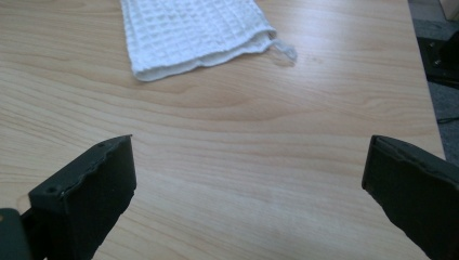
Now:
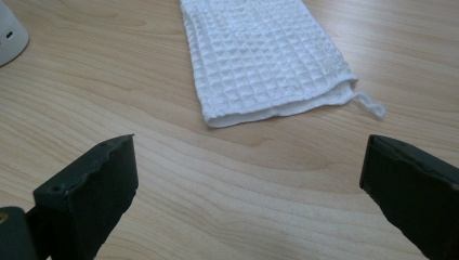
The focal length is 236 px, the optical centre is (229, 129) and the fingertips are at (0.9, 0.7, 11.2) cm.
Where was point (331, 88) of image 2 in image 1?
[250, 39]
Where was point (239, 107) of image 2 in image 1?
[165, 61]
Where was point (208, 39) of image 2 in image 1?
[138, 8]
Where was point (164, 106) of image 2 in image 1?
[99, 70]
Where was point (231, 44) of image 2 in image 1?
[159, 12]
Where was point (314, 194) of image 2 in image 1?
[232, 124]
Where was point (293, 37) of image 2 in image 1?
[219, 2]
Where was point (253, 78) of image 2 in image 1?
[180, 38]
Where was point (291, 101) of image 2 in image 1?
[213, 52]
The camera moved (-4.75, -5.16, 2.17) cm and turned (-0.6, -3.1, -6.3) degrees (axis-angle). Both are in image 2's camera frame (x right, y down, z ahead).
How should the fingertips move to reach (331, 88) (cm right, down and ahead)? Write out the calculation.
Match in image 1: (250, 39)
Lens distortion: small
Corrected for the turn = (250, 39) rotated by (0.6, 3.1, 6.3) degrees = (273, 39)
Disparity in x = 273 − 331 = -58 px
Pixels from centre = 273 − 229 = 44 px
Depth = (focal length × move right − pixels from centre × move ahead) ÷ disparity = (236 × (-4.75) − 44 × 2.17) ÷ (-58) = (-1121 − 95.48) ÷ (-58) = -1216.48 ÷ (-58) = 21.0 cm
Right of the camera = (x − centre x) × depth ÷ focal length = (331 − 229) × 21.0 ÷ 236 = 9.1 cm
Down from the camera = (y − centre y) × depth ÷ focal length = (88 − 129) × 21.0 ÷ 236 = -3.6 cm
From the fingertips = (right, down, depth) − fingertips = (9.1, -3.6, 21.0) − (0.9, 0.7, 11.2) = (8.2, -4.3, 9.8) cm
Would closing now pinch that exact spot? no
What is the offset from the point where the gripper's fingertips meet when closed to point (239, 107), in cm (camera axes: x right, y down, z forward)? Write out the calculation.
Match in image 1: (165, 61)
Lens distortion: small
Corrected for the turn = (165, 61) rotated by (0.6, 3.1, 6.3) degrees = (186, 53)
Disparity in y = 53 − 107 = -54 px
Pixels from centre = 53 − 129 = -76 px
Depth = (focal length × move down − pixels from centre × move ahead) ÷ disparity = (236 × (-5.16) − (-76) × 2.17) ÷ (-54) = (-1217.76 − (-164.92)) ÷ (-54) = -1052.84 ÷ (-54) = 19.5 cm
Right of the camera = (x − centre x) × depth ÷ focal length = (239 − 229) × 19.5 ÷ 236 = 0.8 cm
Down from the camera = (y − centre y) × depth ÷ focal length = (107 − 129) × 19.5 ÷ 236 = -1.8 cm
From the fingertips = (right, down, depth) − fingertips = (0.8, -1.8, 19.5) − (0.9, 0.7, 11.2) = (-0.1, -2.5, 8.3) cm
Would closing now pinch that exact spot? no
